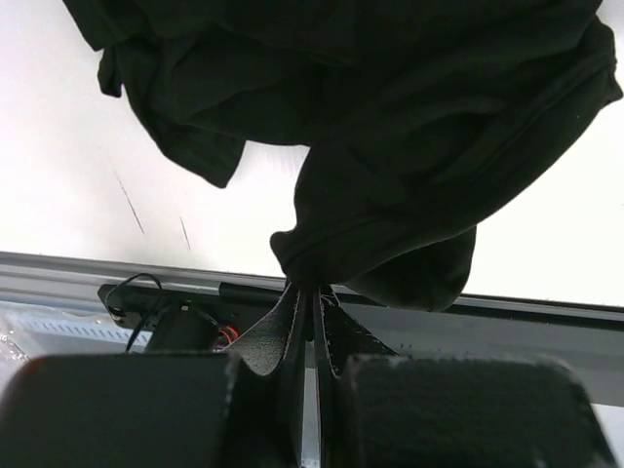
what depth is pixel <534, 138> at
Use m. Digits only.

0.155

So how far away from us is pixel <267, 17> in this picture? Use m. Digits only.

0.159

If you measured straight from pixel <267, 17> to pixel <400, 377> with a ruler, what would you get? Use m. Digits only.

0.167

Tell me the distance between the camera and pixel <400, 377>. Use m. Digits only.

0.031

Depth of pixel <349, 335> from the viewer? Use m. Digits only.

0.086

How far away from the viewer does pixel <236, 105> sit? Use m. Digits only.

0.204

